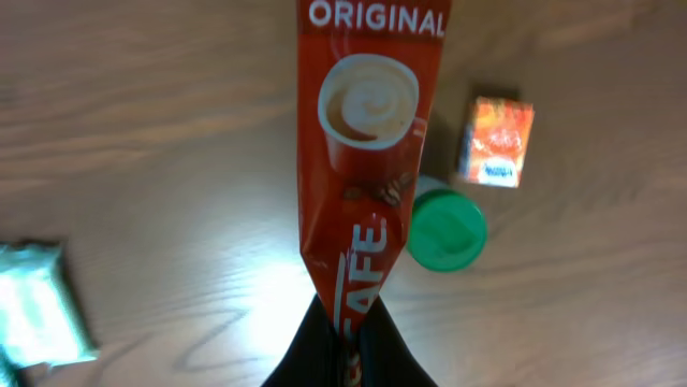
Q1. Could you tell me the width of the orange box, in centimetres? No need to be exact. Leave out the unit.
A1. 6

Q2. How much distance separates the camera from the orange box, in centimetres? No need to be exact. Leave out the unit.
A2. 31

